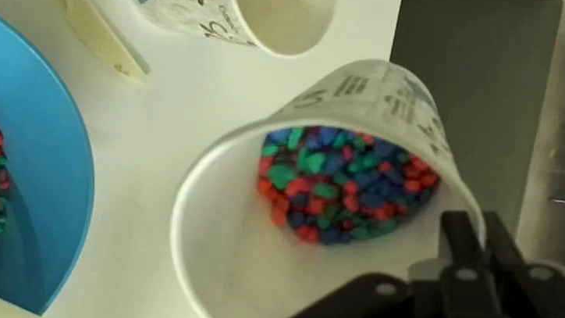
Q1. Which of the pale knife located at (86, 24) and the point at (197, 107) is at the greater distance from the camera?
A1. the point at (197, 107)

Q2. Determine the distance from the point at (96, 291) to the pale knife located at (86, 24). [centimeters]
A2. 16.7 centimeters

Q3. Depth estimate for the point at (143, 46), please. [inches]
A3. 15.4 inches

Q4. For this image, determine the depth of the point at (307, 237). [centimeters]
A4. 21.4 centimeters

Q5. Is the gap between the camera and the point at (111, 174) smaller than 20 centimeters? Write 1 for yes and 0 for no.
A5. 0

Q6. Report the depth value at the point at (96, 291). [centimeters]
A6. 39.0 centimeters

